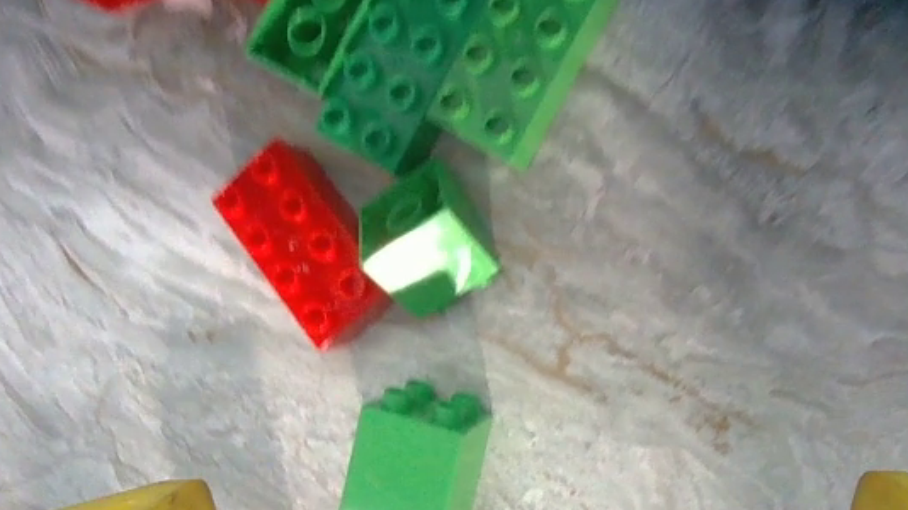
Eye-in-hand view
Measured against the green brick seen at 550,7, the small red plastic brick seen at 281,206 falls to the left in the image.
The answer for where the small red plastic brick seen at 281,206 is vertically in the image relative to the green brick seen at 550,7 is down.
